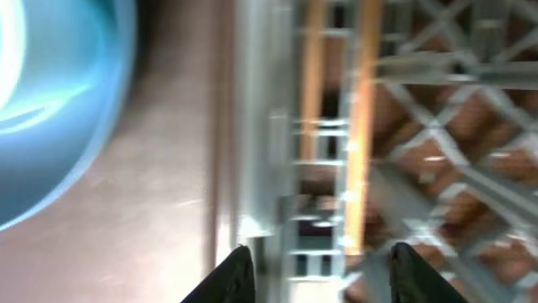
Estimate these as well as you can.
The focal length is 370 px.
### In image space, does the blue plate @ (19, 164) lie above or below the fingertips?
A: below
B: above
B

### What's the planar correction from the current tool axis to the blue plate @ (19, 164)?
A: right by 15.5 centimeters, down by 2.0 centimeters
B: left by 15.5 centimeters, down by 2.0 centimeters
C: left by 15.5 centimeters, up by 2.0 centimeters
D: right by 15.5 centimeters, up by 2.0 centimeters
B

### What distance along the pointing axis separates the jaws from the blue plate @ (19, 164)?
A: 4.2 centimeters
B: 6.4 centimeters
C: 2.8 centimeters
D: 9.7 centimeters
D

